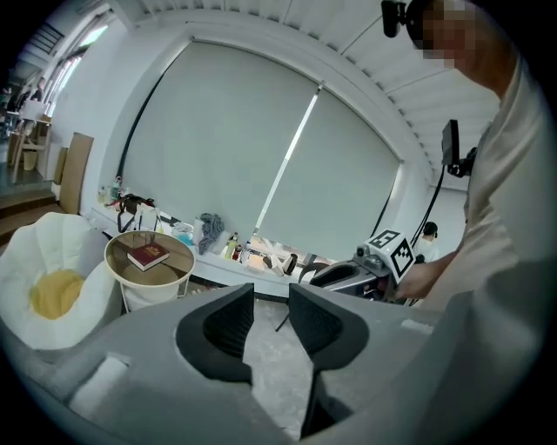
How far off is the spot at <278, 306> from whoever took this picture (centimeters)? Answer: 135.7 centimeters
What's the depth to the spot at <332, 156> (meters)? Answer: 1.382 meters
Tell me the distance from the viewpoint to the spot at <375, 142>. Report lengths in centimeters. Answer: 146.9 centimeters
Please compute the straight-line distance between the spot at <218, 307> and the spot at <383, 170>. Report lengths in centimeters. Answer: 237.0 centimeters
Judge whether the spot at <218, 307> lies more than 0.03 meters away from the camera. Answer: yes
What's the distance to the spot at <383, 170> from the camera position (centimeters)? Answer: 160.1 centimeters
